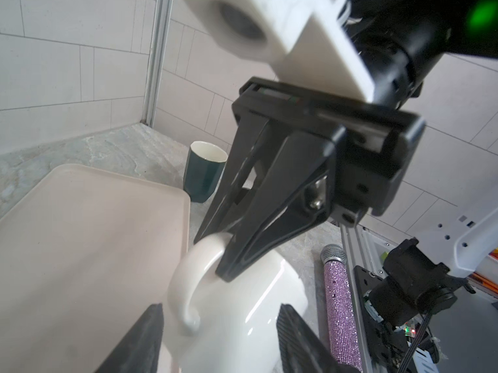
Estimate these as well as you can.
Does the pale pink plastic tray at (38, 301) lie closer to the camera than the cream ceramic mug at (220, 336), or farther from it?

farther

does the cream ceramic mug at (220, 336) sit more than 5 centimeters away from the gripper's straight-ahead line? True or false?

false

Tell me: which way should the gripper move sideways to line up with the pale pink plastic tray at (38, 301), left or right?

left

